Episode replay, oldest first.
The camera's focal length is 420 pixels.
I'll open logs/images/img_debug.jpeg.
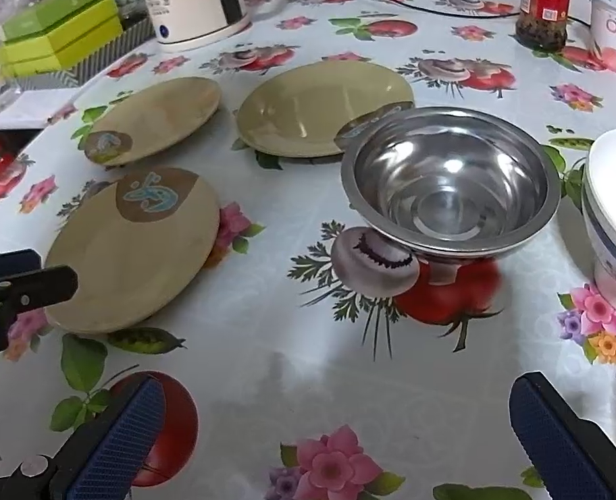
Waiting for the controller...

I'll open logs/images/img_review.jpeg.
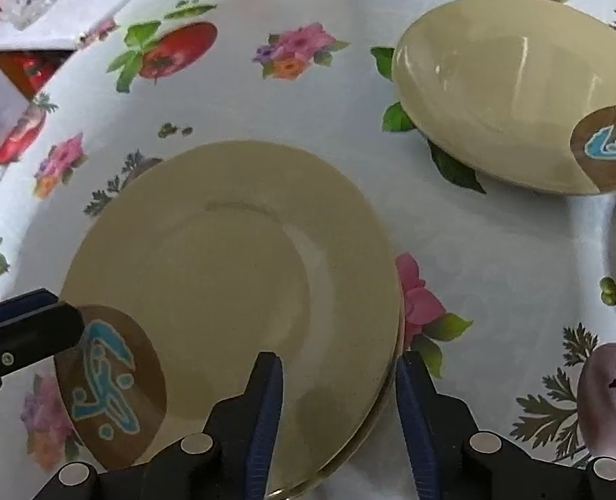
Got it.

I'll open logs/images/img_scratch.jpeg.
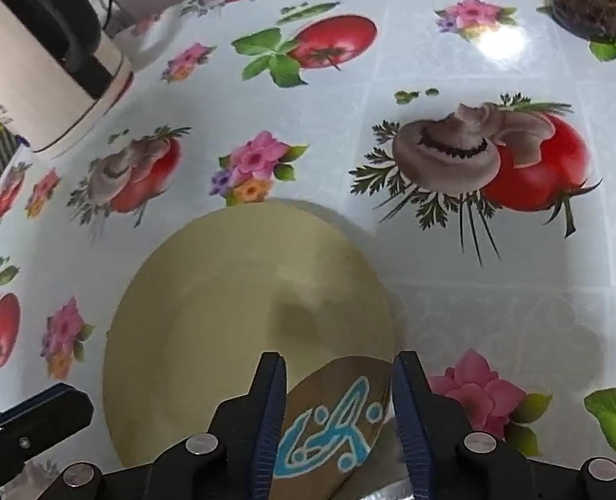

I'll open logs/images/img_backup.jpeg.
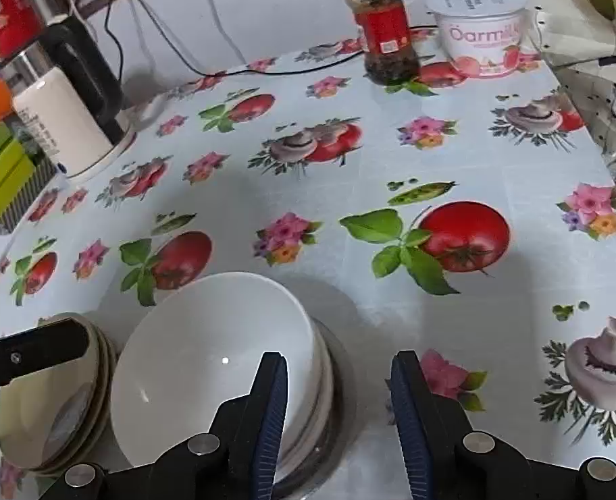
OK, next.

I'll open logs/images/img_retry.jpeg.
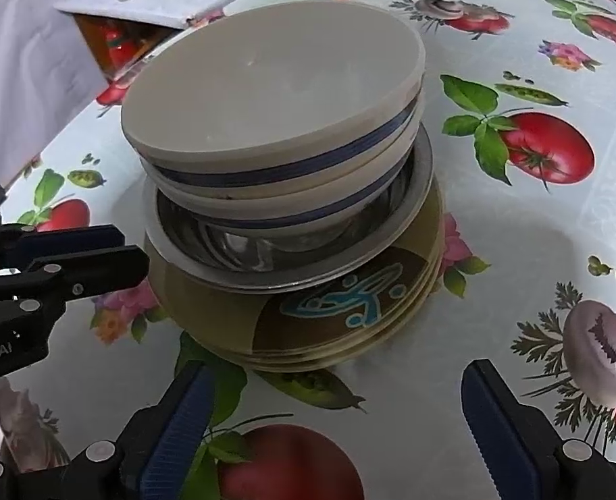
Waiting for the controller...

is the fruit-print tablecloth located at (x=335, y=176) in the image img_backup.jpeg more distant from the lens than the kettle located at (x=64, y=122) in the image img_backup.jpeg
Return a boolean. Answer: false
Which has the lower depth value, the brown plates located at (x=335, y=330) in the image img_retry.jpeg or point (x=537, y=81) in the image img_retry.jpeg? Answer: the brown plates located at (x=335, y=330) in the image img_retry.jpeg
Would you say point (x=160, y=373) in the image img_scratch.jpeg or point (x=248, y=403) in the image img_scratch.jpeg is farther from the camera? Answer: point (x=160, y=373) in the image img_scratch.jpeg
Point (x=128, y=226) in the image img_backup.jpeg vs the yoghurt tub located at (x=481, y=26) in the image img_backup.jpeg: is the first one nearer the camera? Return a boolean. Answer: false
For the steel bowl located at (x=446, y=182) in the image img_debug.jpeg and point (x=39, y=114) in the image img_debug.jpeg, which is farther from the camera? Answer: point (x=39, y=114) in the image img_debug.jpeg
